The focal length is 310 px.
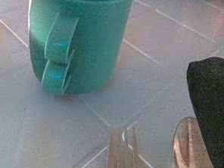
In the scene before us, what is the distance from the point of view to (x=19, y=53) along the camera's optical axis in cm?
27.9

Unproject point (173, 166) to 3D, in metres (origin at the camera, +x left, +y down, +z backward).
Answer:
(-0.038, 0.052, -0.210)

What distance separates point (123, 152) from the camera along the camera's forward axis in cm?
21.1

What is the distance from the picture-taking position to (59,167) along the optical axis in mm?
192

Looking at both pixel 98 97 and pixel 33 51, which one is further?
pixel 98 97

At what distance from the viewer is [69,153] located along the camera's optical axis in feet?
0.661

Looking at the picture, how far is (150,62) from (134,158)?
127 mm

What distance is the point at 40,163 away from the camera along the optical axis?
0.191 meters

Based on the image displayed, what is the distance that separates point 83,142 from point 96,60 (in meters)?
0.057

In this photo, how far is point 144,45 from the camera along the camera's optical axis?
1.104ft

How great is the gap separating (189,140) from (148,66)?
109mm

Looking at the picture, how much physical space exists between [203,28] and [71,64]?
24.3 centimetres

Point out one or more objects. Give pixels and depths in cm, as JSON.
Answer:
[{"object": "mug", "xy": [80, 26], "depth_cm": 19.5}]

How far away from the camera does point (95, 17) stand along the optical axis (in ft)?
0.635

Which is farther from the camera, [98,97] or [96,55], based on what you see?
[98,97]

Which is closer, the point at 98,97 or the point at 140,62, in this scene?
the point at 98,97

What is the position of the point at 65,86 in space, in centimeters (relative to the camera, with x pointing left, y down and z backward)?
(3.2, 0.2, -20.7)

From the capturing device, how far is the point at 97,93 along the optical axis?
0.838 ft
